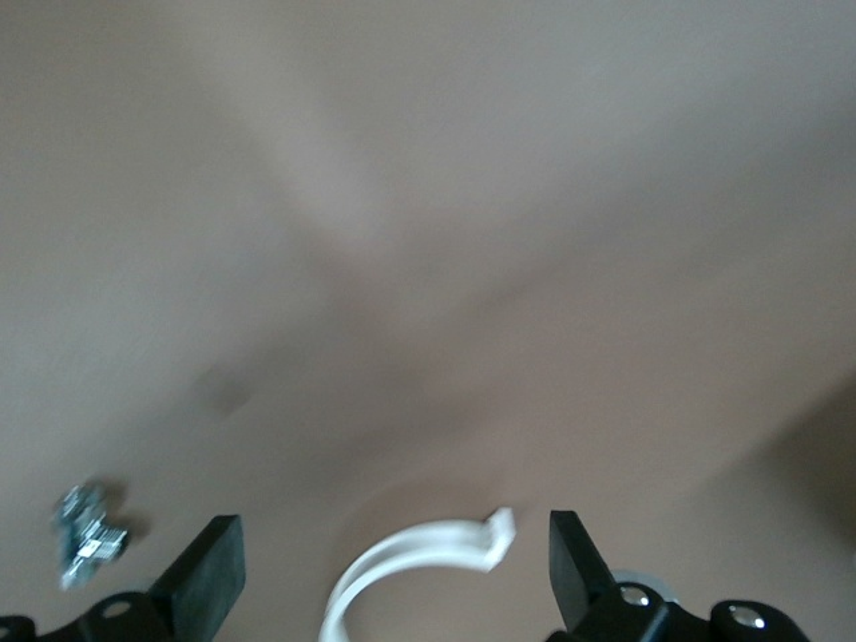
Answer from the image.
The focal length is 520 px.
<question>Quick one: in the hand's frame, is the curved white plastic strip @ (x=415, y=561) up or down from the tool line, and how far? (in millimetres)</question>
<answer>97 mm down</answer>
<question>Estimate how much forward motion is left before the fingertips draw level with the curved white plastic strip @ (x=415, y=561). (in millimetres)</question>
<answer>150 mm</answer>
